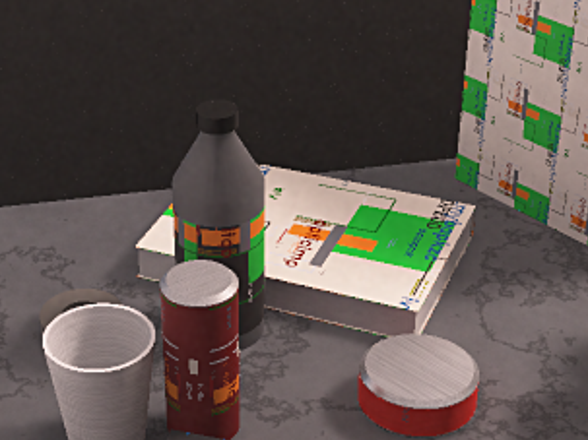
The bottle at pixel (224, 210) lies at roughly 1005 millimetres from the camera.
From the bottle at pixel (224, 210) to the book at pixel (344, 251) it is 169 millimetres.
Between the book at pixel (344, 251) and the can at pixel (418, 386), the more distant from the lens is the book.
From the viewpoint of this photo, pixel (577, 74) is 1152 millimetres away.
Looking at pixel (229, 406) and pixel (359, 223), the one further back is pixel (359, 223).
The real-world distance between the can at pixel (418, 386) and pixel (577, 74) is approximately 315 millimetres.
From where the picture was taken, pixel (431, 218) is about 1187 millimetres away.
